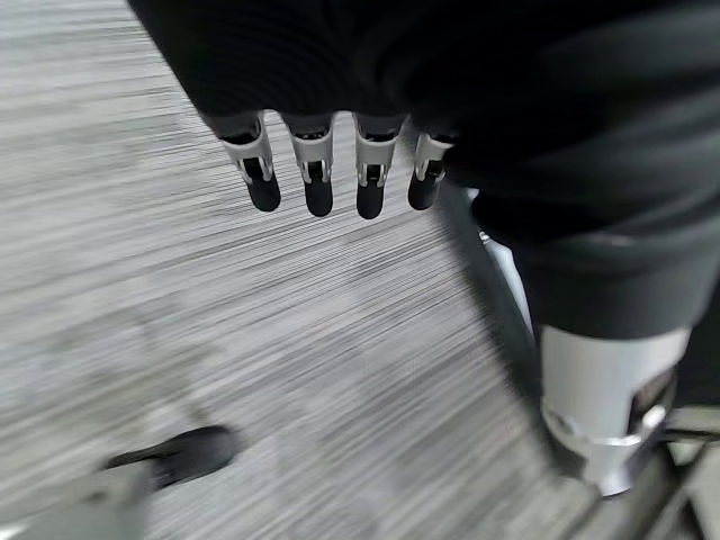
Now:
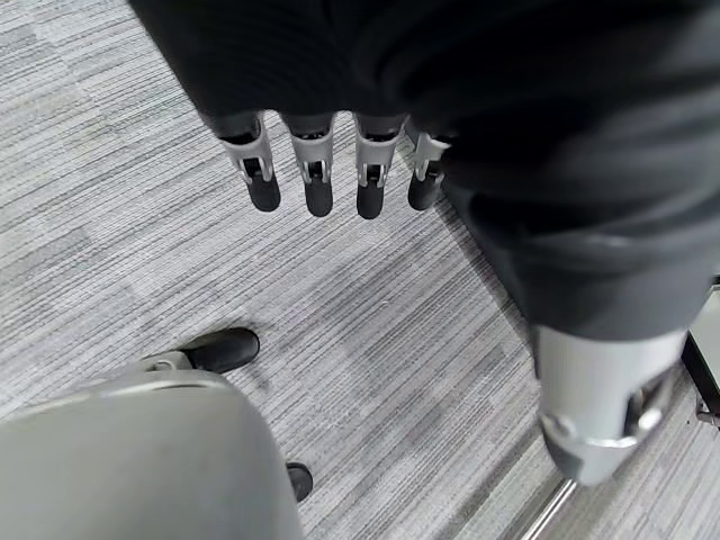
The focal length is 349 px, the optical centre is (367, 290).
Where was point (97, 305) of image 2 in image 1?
[168, 370]
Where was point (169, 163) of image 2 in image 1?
[261, 250]
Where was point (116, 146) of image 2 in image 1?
[220, 229]
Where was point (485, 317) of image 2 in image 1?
[510, 433]
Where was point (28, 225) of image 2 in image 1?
[127, 285]
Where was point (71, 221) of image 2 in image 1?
[166, 287]
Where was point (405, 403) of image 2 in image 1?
[430, 514]
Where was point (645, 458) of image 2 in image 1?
out of view
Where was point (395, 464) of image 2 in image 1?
out of view
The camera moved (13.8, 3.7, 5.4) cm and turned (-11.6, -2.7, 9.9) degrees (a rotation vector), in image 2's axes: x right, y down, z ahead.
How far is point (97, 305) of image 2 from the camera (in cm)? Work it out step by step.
Same point in image 1: (168, 370)
Lens distortion: small
With the camera's turn undone = (168, 370) rotated by (11.6, 2.7, -9.9) degrees = (205, 327)
Disparity in x = 205 − 97 = 108 px
Pixels from centre = 205 − 367 = -162 px
Depth = (focal length × move right − pixels from centre × move ahead) ÷ disparity = (349 × 13.8 − (-162) × 5.4) ÷ 108 = (4816.2 − (-874.8)) ÷ 108 = 5691 ÷ 108 = 52.7 cm
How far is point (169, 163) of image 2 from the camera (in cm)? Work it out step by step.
Same point in image 1: (261, 250)
Lens distortion: small
With the camera's turn undone = (261, 250) rotated by (11.6, 2.7, -9.9) degrees = (263, 195)
Disparity in x = 263 − 169 = 94 px
Pixels from centre = 263 − 367 = -104 px
Depth = (focal length × move right − pixels from centre × move ahead) ÷ disparity = (349 × 13.8 − (-104) × 5.4) ÷ 94 = (4816.2 − (-561.6)) ÷ 94 = 5377.8 ÷ 94 = 57.2 cm
